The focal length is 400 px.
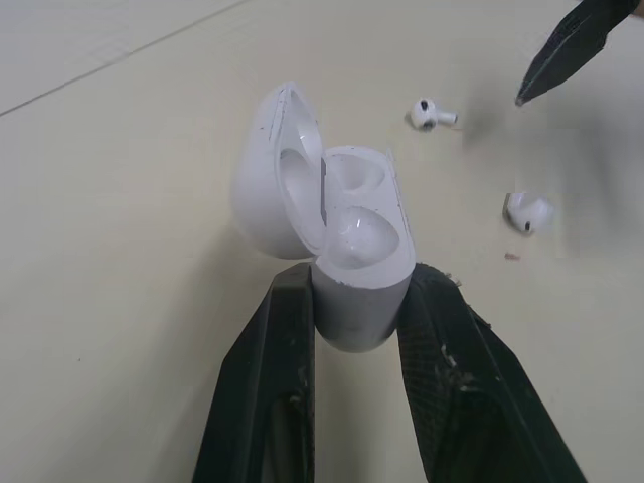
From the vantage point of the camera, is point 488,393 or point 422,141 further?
point 422,141

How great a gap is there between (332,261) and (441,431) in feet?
0.114

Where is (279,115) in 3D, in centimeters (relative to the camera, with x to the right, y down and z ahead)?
(-0.9, -2.7, 8.4)

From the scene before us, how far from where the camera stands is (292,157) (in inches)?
3.50

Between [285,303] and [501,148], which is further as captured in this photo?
[501,148]

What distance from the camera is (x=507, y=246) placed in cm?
18.7

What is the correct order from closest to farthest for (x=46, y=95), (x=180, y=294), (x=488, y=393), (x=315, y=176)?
(x=488, y=393) → (x=315, y=176) → (x=180, y=294) → (x=46, y=95)

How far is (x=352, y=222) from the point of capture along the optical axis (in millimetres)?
83

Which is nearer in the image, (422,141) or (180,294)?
(180,294)

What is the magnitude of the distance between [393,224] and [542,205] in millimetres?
165

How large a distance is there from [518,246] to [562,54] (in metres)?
0.089

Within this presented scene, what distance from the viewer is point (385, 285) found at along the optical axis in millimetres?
74

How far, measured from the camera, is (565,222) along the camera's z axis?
0.206 m

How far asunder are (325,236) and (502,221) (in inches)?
5.83

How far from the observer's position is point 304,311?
2.74 inches

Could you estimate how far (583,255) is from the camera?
0.193 m

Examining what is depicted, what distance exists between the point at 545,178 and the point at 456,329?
0.203 metres

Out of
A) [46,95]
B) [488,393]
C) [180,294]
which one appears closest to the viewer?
[488,393]

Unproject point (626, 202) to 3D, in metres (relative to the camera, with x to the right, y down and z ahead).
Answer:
(0.178, -0.023, 0.229)

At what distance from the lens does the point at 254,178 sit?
72mm

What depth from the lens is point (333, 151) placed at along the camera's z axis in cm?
10.3

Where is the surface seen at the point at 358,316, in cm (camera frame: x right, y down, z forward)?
(0.7, 1.5, 7.9)
